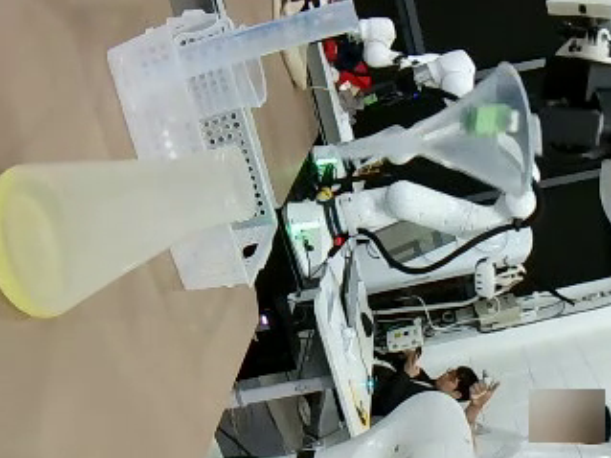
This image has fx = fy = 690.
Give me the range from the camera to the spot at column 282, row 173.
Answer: 1988 mm
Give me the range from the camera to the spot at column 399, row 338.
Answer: 5073 mm
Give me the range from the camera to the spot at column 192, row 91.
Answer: 729 mm
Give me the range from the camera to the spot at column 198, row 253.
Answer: 722 mm
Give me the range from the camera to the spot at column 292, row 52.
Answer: 2363 mm
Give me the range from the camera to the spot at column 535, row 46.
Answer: 4379 mm
